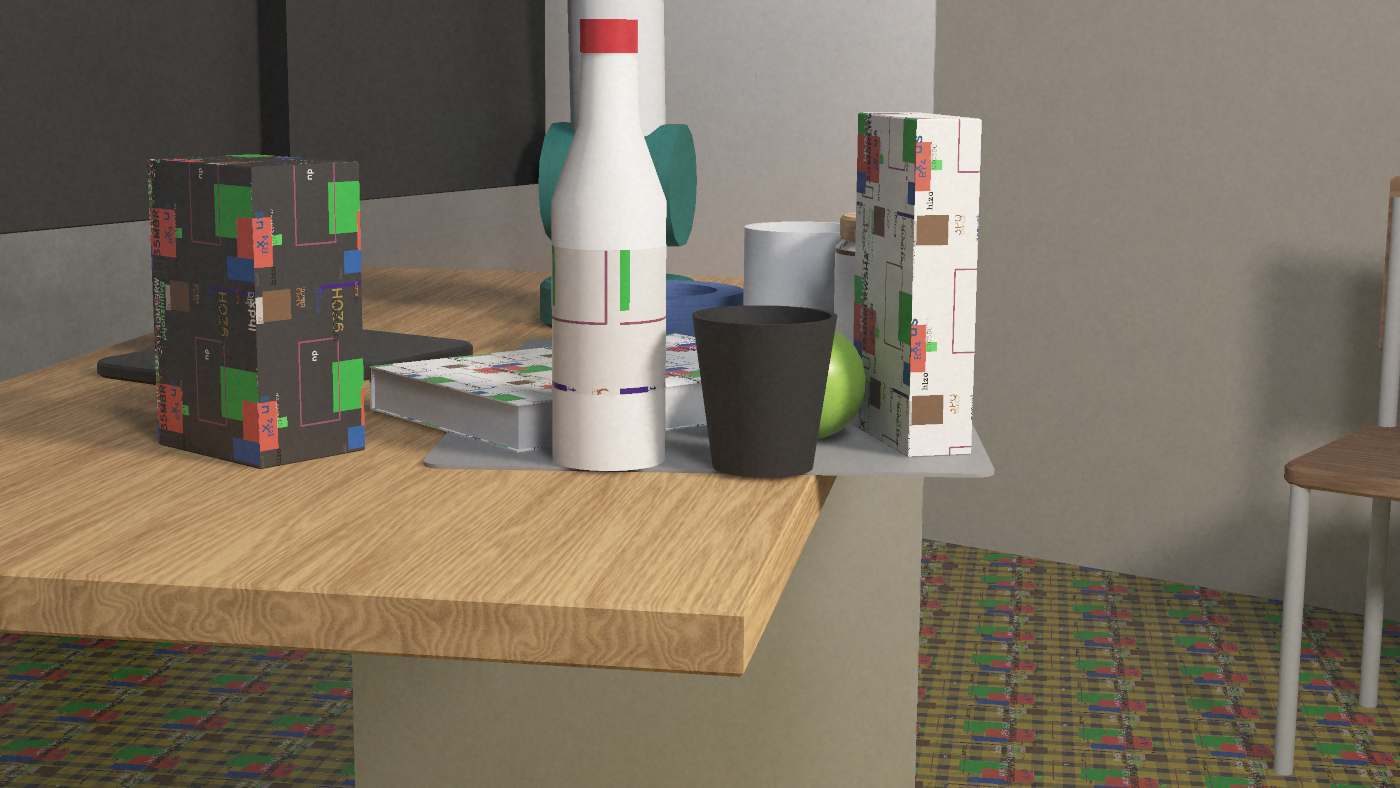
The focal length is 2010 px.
width of the bottle, in inches? Return JSON.
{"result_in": 2.3}
How far from the camera would you say the box @ (257, 307) is, in inches? Return JSON.
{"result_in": 40.8}
How wide does the hand have to open to take the box @ (257, 307), in inches? Return JSON.
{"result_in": 4.5}
Give me the longest visible dimension of the box @ (257, 307). Measure in inches. Return JSON.
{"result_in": 6.5}
Would you mind estimating how wide the cup @ (763, 385) is, in inches? Return JSON.
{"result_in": 2.5}
Give the true size of the bottle along its longest axis. Measure in inches. Return JSON.
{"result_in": 9.1}
Which is closer to the camera if you compare the cup @ (763, 385) and the monitor? Return JSON.
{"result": "cup"}
